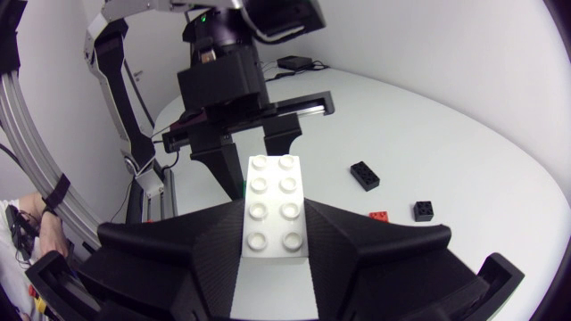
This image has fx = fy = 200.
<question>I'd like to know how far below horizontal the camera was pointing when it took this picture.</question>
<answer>39 degrees</answer>
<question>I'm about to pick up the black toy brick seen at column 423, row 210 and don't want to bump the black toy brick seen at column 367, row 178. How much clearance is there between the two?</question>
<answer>8.6 cm</answer>
